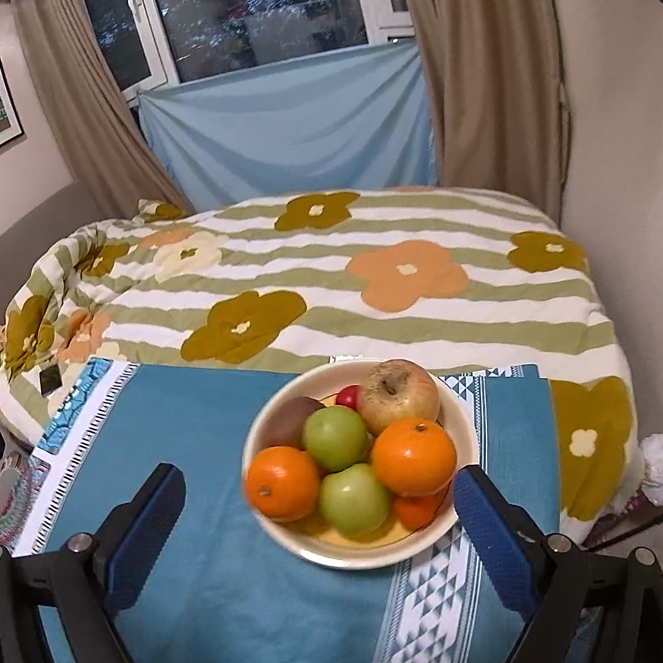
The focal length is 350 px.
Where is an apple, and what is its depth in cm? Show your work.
Location: (396, 391)
Edges: (357, 404), (437, 384)
Size in the image = sqrt((437 - 357)^2 + (404 - 384)^2) = 82 px
True size: about 6.8 cm
Depth = focal length * true size / size in the image = 350 * 6.8 / 82 = 29.0 cm
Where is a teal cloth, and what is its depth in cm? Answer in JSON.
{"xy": [237, 630], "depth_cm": 22.3}
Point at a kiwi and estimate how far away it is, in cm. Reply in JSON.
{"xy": [282, 430], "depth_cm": 30.2}
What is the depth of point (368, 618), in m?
0.217
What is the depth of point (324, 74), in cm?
101.0
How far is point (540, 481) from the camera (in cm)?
24.7
